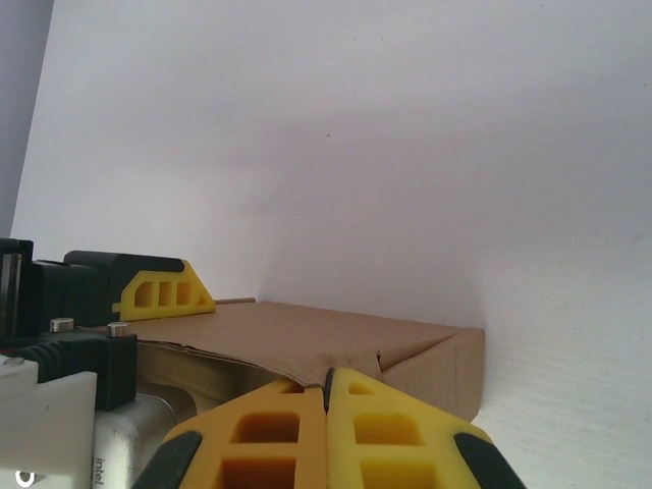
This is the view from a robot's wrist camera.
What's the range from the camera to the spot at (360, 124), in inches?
10.0 inches.

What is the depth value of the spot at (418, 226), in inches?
8.7 inches.

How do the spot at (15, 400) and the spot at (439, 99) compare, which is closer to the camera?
The spot at (15, 400).

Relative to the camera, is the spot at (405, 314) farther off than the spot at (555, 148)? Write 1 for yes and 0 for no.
1

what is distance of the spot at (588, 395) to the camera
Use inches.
6.6 inches.

